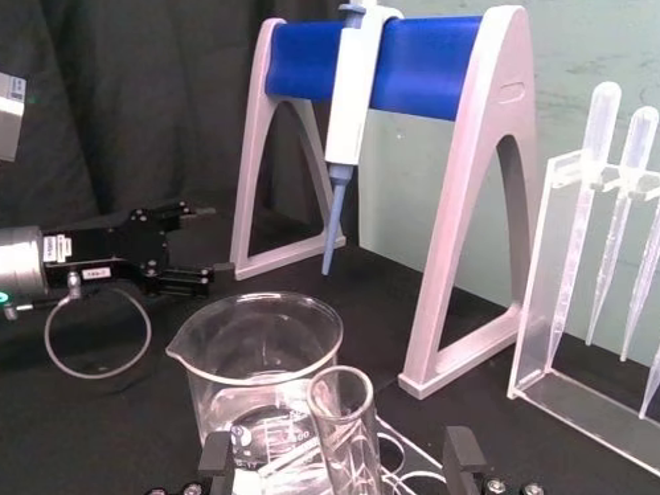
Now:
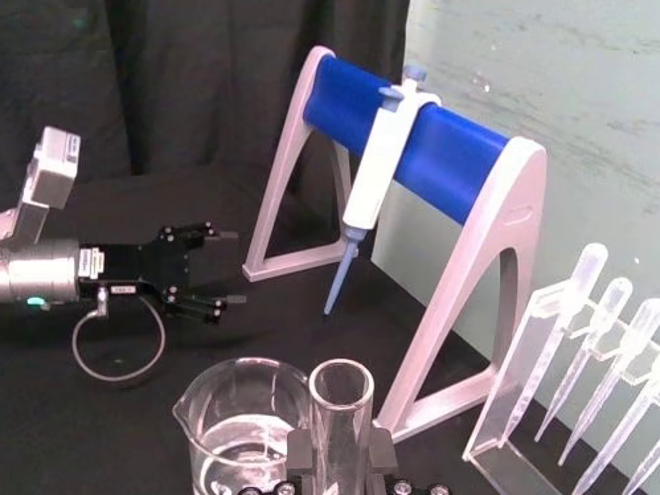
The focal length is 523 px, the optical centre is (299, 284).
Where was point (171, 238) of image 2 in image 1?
[143, 219]
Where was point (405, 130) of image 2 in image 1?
[373, 47]
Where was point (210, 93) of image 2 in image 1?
[169, 122]
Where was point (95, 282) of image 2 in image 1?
[64, 266]
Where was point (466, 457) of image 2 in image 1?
[512, 394]
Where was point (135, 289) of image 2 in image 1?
[110, 271]
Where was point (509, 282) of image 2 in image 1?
[515, 186]
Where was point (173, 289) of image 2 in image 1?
[152, 262]
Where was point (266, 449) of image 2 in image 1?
[284, 409]
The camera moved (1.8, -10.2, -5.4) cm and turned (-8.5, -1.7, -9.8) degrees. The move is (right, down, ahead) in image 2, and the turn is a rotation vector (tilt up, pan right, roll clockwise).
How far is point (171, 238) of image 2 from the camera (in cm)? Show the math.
Same point in image 1: (143, 219)
Lens distortion: small
Without the rotation = (143, 219) rotated by (8.5, 1.7, 9.8) degrees = (175, 114)
Shift in y = 114 − 238 = -124 px
Pixels from centre = 114 − 284 = -170 px
Depth = (focal length × move down − pixels from centre × move ahead) ÷ shift = (523 × (-10.2) − (-170) × (-5.4)) ÷ (-124) = (-5334.6 − 918) ÷ (-124) = -6252.6 ÷ (-124) = 50.4 cm
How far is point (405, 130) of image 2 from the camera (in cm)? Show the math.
Same point in image 1: (373, 47)
Lens distortion: small
Without the rotation = (373, 47) rotated by (8.5, 1.7, 9.8) degrees = (445, -36)
Shift in y = -36 − 130 = -166 px
Pixels from centre = -36 − 284 = -320 px
Depth = (focal length × move down − pixels from centre × move ahead) ÷ shift = (523 × (-10.2) − (-320) × (-5.4)) ÷ (-166) = (-5334.6 − 1728) ÷ (-166) = -7062.6 ÷ (-166) = 42.5 cm
